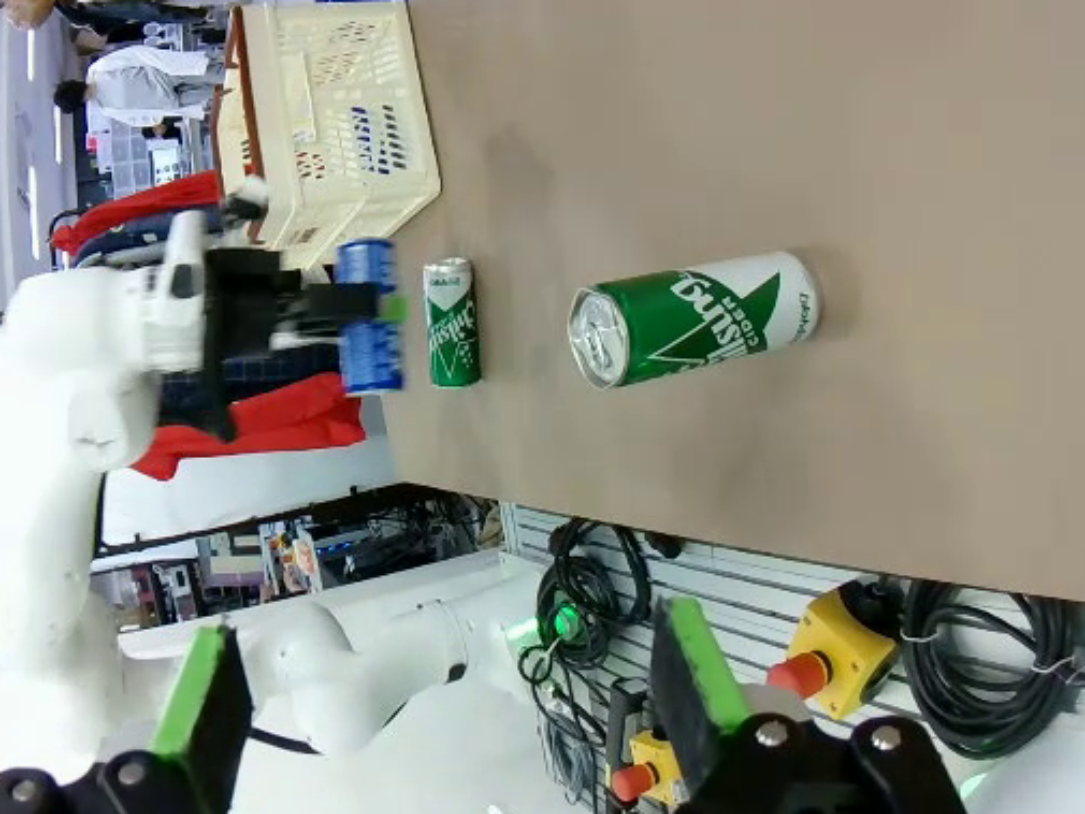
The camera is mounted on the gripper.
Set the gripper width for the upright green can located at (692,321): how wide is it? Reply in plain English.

The upright green can located at (692,321) has a width of 48 millimeters.

